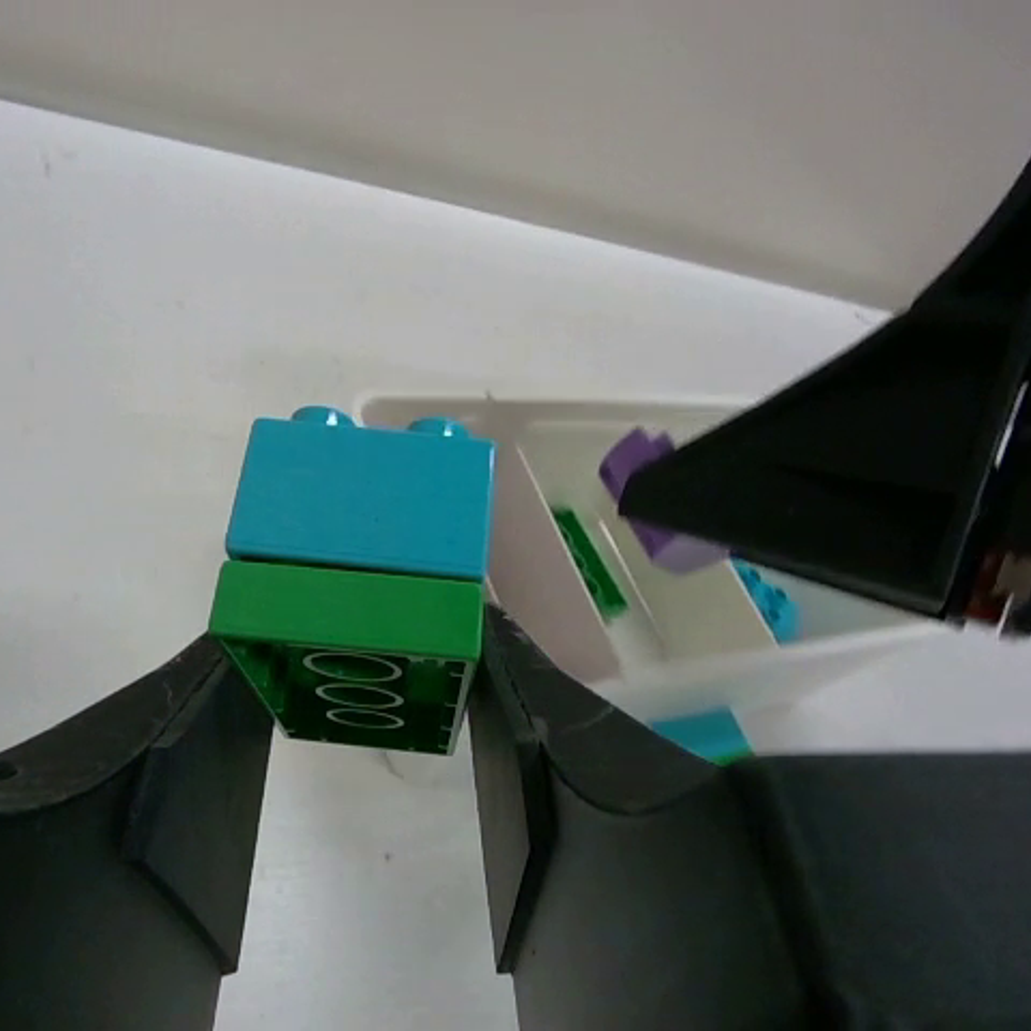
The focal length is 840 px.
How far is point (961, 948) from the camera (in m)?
0.029
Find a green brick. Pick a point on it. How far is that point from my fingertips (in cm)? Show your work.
Where the fingertips would meet: pixel (383, 619), depth: about 14.9 cm
Green brick: pixel (381, 686), depth: about 12.6 cm
Ahead = object depth - fingertip depth = 12.6 - 14.9 = -2.3 cm
Right of the fingertips: about 0.1 cm
Down from the fingertips: about 0.8 cm
Total distance = sqrt(ahead^2 + right^2 + down^2) = sqrt((-2.3)^2 + 0.1^2 + 0.8^2) = 2.4 cm
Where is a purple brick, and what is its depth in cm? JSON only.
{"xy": [677, 553], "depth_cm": 23.2}
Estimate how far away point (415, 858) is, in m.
0.326
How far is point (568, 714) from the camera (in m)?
0.093
